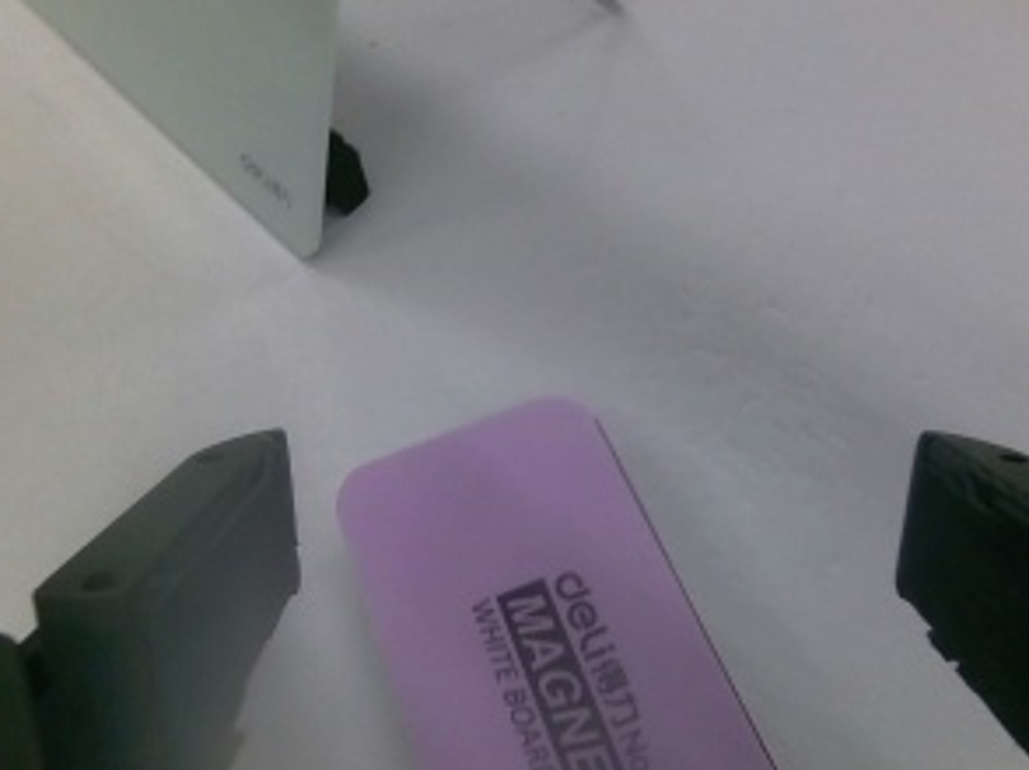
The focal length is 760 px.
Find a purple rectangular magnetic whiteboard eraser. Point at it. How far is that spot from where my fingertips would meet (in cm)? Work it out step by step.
Where the fingertips would meet: at (587, 463), depth ≈ 11.2 cm
Purple rectangular magnetic whiteboard eraser: at (582, 733), depth ≈ 11.7 cm
Ahead = object depth − fingertip depth = 11.7 − 11.2 = 0.5 cm
Right of the fingertips ≈ 0.0 cm
Down from the fingertips ≈ 4.2 cm
Straight-line distance = √(ahead² + right² + down²) = √(0.5² + 0.0² + 4.2²) = 4.2 cm
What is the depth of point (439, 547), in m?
0.13
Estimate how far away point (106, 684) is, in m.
0.07
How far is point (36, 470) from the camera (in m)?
0.17
